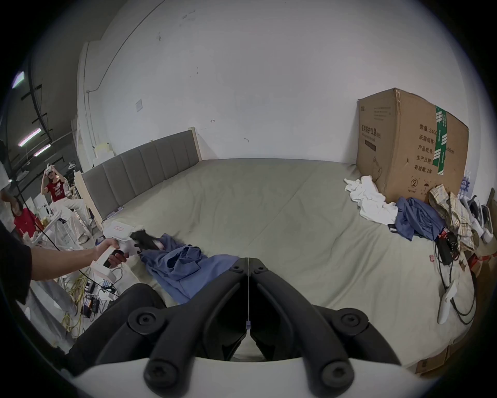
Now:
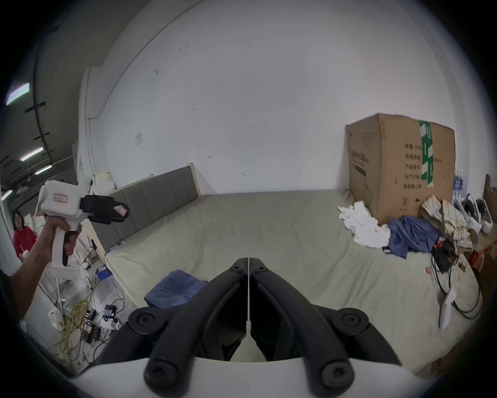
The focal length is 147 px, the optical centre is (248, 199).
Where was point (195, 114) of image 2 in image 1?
[198, 77]
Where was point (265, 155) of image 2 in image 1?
[270, 120]
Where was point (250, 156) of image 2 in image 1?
[255, 121]
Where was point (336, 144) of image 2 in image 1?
[346, 117]
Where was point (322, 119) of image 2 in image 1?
[334, 89]
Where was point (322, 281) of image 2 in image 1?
[326, 251]
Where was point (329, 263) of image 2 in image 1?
[334, 233]
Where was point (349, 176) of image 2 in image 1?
[356, 151]
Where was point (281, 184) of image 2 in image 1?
[285, 151]
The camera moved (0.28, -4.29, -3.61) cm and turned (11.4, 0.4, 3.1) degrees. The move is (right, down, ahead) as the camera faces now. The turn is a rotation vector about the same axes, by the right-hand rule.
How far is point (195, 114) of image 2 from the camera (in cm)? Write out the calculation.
In image 1: (198, 77)
Lens distortion: too large to triangulate
Estimated depth ≈ 130.4 cm
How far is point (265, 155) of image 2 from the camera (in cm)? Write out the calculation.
In image 1: (270, 120)
Lens distortion: too large to triangulate
Estimated depth ≈ 120.8 cm
